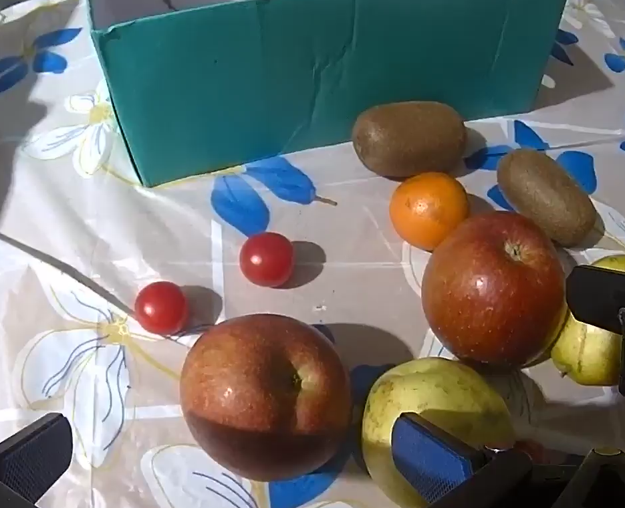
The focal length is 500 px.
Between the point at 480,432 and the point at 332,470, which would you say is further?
the point at 332,470

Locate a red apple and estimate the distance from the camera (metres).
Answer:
[266,396], 0.165 metres

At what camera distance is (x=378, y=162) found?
275mm

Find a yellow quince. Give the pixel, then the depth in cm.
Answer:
(442, 392), 17.5 cm

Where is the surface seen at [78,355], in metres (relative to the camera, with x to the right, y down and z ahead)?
(-0.113, 0.049, 0.221)

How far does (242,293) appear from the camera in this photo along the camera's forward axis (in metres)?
0.246

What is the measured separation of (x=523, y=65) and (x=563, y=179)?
3.72 inches

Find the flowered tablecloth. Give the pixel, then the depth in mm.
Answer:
(69, 229), 265 mm

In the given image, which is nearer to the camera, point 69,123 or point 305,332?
point 305,332

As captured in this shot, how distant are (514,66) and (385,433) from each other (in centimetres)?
25.2

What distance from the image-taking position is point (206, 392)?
16.7 centimetres

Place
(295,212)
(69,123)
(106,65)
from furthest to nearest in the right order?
(69,123) → (295,212) → (106,65)

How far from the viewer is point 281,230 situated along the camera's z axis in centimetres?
26.9

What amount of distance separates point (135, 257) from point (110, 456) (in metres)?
0.107

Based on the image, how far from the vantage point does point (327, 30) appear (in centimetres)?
23.6

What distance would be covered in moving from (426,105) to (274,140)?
0.303ft

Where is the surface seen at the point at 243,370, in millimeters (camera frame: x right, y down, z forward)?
(-23, 40, 166)

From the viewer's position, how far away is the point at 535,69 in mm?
307

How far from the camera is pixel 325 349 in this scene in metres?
0.184

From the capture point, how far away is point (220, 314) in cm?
23.9
